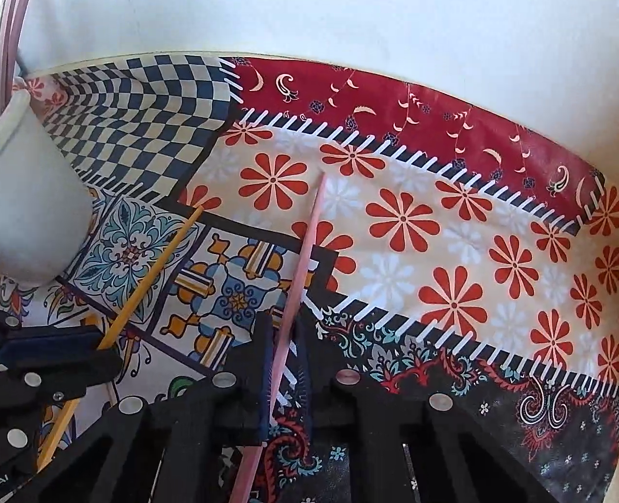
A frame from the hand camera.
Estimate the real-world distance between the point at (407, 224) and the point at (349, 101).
0.078 m

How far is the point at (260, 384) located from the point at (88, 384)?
0.078 m

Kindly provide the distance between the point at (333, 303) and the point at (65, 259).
0.152 m

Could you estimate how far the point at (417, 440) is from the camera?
0.065 m

